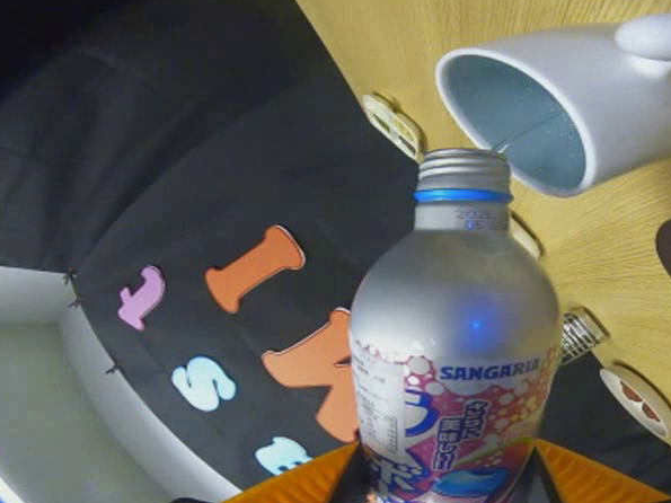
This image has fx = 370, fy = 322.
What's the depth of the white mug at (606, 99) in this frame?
6.5 cm

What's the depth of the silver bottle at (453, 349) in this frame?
8.0 cm

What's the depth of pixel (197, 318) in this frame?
100.5 cm

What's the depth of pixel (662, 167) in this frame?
14.1 cm

